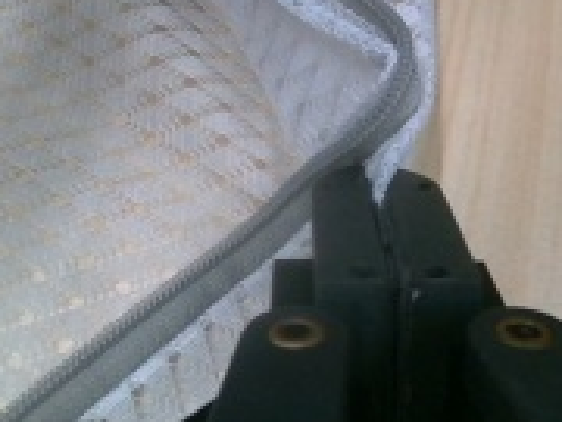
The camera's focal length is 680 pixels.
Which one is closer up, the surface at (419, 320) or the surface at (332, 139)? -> The surface at (419, 320)
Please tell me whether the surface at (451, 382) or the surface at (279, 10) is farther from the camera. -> The surface at (279, 10)
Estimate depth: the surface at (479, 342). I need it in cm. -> 6.7 cm
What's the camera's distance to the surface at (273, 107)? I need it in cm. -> 11.4 cm
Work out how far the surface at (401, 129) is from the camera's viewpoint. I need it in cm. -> 10.3 cm
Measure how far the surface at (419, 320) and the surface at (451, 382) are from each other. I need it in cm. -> 0.8 cm
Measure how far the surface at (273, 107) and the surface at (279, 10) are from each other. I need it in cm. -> 1.9 cm
